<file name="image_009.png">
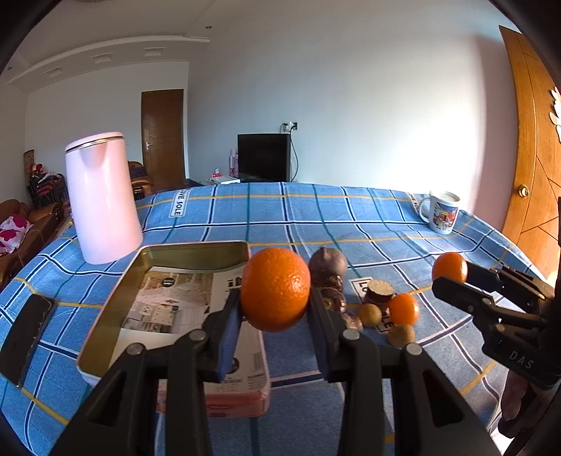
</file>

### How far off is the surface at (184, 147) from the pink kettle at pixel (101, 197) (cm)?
About 441.7cm

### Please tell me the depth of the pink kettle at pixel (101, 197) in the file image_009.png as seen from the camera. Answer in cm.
About 25.8cm

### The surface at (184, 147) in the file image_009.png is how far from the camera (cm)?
About 392.0cm

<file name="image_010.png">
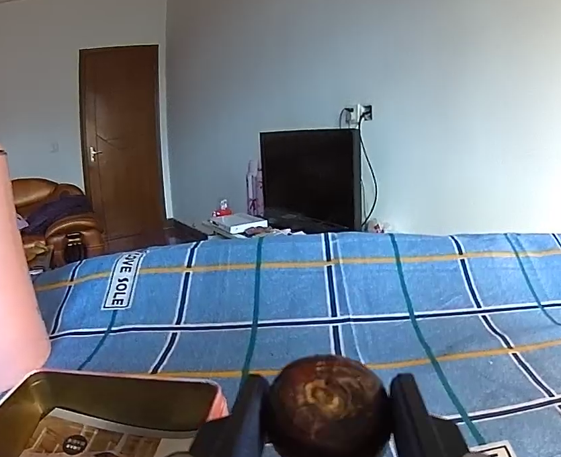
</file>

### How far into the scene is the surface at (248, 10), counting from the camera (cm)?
About 259.5cm

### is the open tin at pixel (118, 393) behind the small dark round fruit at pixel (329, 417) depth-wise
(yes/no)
Yes

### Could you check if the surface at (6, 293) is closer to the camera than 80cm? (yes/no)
Yes

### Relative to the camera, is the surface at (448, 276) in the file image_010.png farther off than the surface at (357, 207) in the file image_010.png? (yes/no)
No

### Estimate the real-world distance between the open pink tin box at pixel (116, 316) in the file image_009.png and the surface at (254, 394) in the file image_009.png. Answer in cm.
About 16.5cm

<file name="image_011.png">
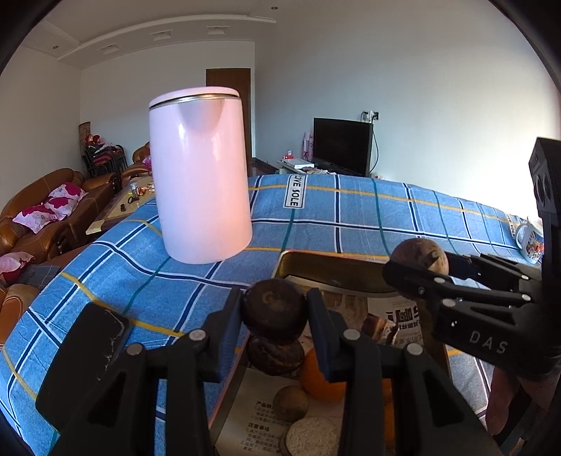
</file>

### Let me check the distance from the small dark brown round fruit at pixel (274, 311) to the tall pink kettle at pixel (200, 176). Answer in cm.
About 18.1cm

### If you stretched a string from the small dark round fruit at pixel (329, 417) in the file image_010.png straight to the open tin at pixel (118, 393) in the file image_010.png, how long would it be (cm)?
About 19.8cm

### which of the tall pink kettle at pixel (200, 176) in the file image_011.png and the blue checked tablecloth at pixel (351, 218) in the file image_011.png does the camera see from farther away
The blue checked tablecloth

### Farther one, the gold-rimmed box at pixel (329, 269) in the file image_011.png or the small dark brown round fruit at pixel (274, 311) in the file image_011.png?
The gold-rimmed box

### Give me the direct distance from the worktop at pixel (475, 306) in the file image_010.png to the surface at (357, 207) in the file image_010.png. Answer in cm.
About 134.8cm

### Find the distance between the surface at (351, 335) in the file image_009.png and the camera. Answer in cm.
About 7.6cm

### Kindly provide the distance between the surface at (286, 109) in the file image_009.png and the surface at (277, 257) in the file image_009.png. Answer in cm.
About 199.4cm

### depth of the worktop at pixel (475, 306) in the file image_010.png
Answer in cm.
About 39.4cm

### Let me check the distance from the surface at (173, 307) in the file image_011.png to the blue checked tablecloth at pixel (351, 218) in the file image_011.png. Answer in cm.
About 30.8cm

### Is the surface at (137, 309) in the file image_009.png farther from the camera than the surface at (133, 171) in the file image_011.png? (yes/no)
No

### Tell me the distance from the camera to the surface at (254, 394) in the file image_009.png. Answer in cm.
About 10.5cm

